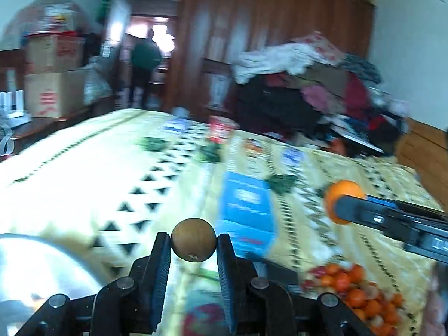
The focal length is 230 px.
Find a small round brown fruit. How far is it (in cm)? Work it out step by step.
Position in the image: (194, 239)
Edge pixels: (193, 217), (193, 262)
Size in the image = 262 − 217 = 45 px
Actual size ≈ 2.4 cm
Depth = focal length × actual size ÷ size in the image = 230 × 2.4 ÷ 45 = 12.3 cm
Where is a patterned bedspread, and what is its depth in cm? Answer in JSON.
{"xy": [77, 179], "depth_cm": 55.6}
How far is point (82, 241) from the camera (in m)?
0.379
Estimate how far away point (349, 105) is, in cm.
132.6
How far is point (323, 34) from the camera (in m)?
1.569
